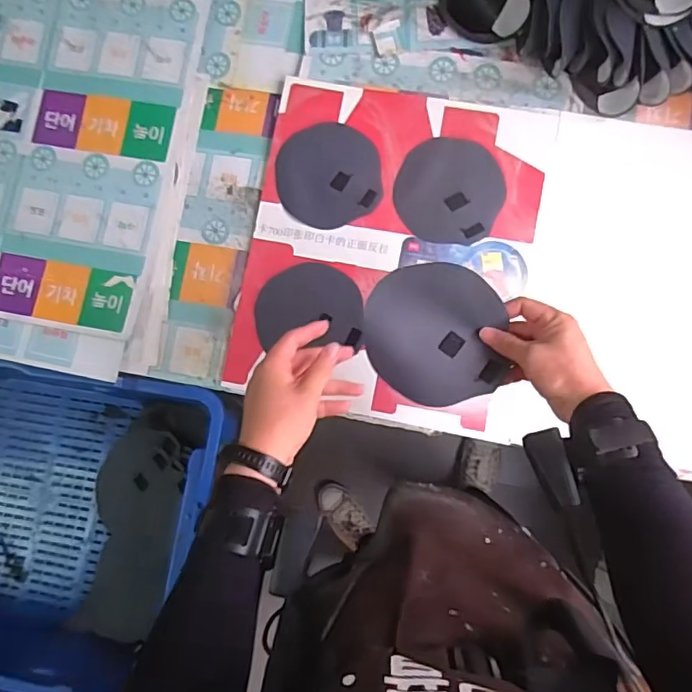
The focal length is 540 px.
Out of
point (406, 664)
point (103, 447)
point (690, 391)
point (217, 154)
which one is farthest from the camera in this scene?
point (103, 447)

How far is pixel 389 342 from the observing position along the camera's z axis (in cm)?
55.6

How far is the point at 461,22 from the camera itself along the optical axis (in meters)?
0.821

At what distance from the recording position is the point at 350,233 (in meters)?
0.773

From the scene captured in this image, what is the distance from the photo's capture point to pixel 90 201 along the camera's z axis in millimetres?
827

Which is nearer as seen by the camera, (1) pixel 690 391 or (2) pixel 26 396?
(1) pixel 690 391

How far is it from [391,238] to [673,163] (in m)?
0.407

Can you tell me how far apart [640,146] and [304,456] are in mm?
1067

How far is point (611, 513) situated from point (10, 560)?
0.962 metres

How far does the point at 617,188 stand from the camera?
0.781 m

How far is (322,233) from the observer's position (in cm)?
77.8

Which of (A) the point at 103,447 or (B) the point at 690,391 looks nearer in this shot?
(B) the point at 690,391

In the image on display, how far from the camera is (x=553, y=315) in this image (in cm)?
53.2

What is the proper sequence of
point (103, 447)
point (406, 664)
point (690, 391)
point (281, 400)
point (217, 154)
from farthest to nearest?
point (103, 447) → point (217, 154) → point (690, 391) → point (281, 400) → point (406, 664)

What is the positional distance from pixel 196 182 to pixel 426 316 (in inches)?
17.92

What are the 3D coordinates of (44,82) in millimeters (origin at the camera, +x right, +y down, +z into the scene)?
(-480, -419, 860)

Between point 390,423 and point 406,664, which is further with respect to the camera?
point 390,423

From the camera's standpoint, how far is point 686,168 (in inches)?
29.59

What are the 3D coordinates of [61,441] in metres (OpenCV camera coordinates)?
(-0.500, 0.169, 0.950)

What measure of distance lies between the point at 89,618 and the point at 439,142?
87.8cm

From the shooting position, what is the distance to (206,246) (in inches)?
31.47

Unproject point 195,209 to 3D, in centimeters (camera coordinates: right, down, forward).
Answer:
(-22.4, -20.4, 80.7)

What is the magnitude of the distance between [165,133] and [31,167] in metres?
0.218
